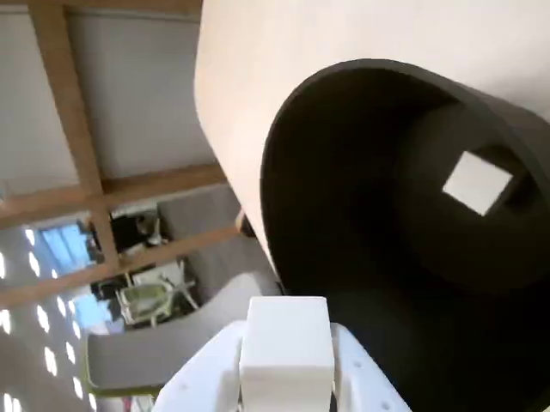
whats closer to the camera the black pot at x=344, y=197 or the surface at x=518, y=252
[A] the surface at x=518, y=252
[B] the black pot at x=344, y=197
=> A
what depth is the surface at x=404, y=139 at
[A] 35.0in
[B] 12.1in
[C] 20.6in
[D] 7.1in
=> D
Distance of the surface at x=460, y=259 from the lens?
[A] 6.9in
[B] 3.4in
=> A
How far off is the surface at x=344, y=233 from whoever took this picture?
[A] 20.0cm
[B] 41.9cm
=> A
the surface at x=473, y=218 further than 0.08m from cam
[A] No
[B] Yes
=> B
